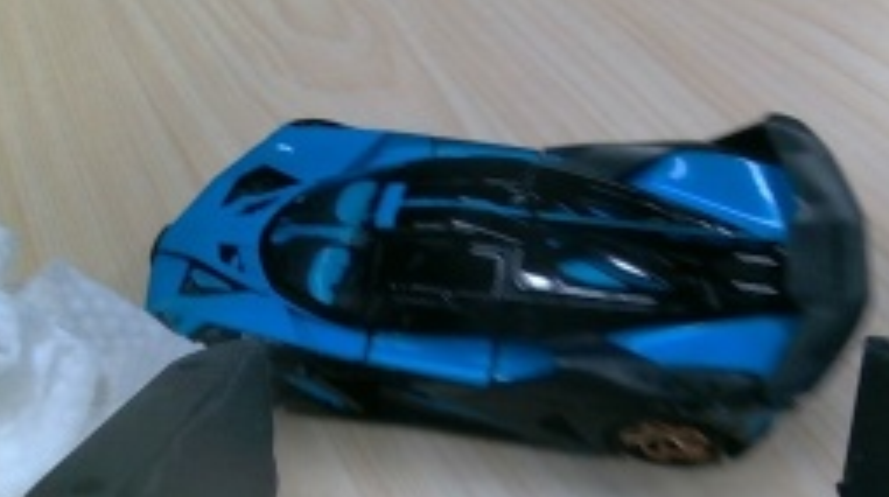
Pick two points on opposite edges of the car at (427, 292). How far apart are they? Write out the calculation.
Physical size ≈ 14.3 cm
Edges: (148, 294), (866, 289)
Size in the image = √((866 − 148)² + (294 − 289)²) = 718 px
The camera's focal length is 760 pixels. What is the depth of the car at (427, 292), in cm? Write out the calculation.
Distance from the camera = focal length × physical size / size in the image = 760 × 14.3 / 718 = 15.1 cm
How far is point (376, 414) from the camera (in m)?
0.160
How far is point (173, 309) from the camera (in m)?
0.160
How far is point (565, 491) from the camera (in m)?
0.152
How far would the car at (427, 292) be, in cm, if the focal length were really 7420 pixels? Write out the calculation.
Distance from the camera = focal length × physical size / size in the image = 7420 × 14.3 / 718 = 147.8 cm
